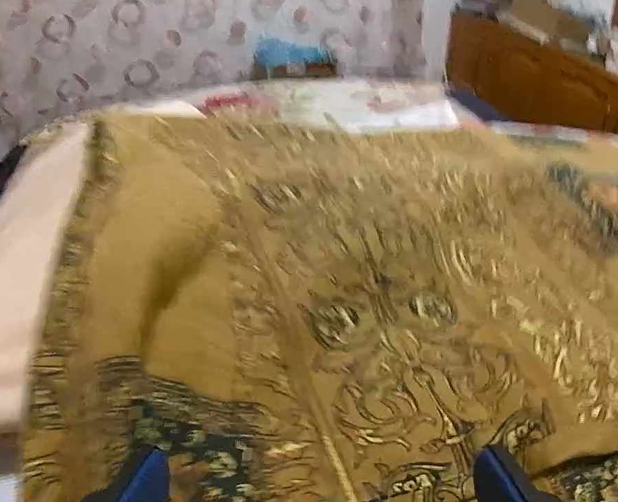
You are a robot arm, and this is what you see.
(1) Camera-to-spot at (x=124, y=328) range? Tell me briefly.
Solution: It's roughly 4.8 in from the lens.
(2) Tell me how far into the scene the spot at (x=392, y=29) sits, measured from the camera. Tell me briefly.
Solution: The spot at (x=392, y=29) sits about 72.5 in away.
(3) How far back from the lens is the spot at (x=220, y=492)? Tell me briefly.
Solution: The depth is 4.2 in.
